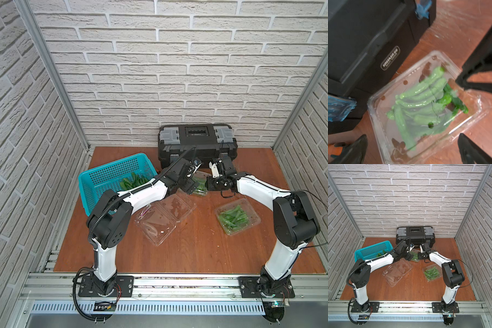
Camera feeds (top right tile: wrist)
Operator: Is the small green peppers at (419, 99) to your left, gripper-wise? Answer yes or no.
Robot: No.
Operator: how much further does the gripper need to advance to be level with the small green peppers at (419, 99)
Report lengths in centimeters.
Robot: 11.1
